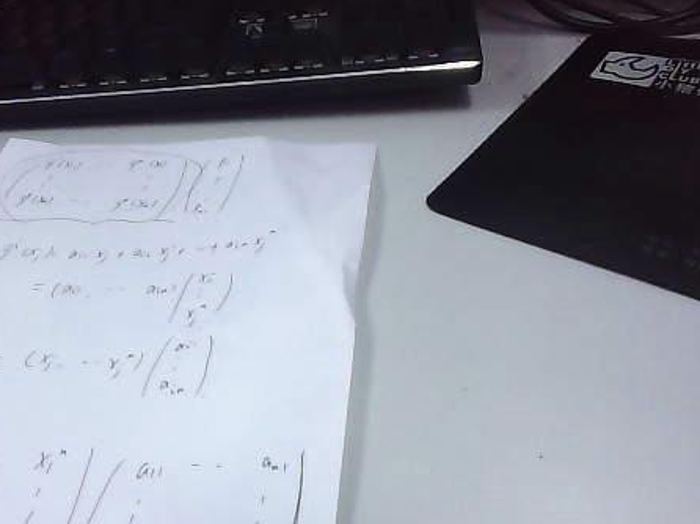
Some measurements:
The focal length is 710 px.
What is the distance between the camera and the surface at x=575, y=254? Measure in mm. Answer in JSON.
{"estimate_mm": 310}
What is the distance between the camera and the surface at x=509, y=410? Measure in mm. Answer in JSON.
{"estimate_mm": 249}
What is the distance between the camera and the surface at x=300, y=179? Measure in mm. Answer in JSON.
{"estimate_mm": 366}
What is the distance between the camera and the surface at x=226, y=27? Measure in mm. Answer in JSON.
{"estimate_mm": 425}
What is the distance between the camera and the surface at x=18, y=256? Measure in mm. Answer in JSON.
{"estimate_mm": 328}
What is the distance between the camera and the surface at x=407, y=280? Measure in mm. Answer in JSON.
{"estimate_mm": 303}
